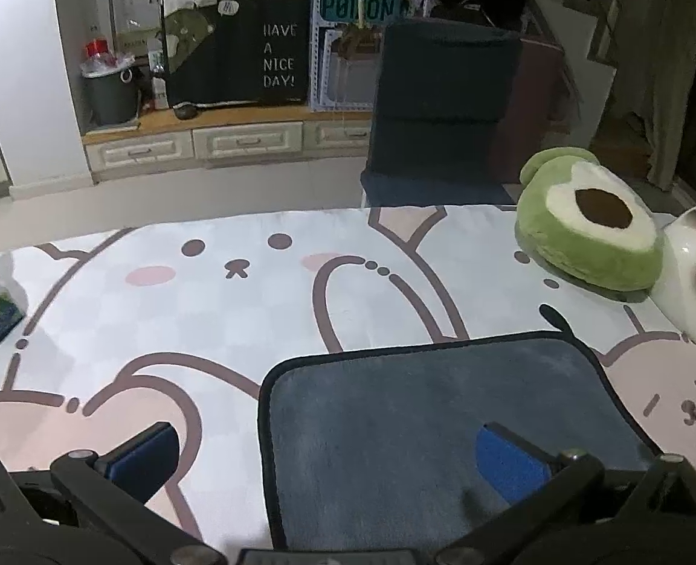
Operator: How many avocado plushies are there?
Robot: There is one avocado plush.
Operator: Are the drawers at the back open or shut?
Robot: shut
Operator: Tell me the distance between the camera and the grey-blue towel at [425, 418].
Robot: 12.1 inches
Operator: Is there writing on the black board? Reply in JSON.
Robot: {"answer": "yes"}
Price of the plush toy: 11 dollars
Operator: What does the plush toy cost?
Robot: 11 dollars
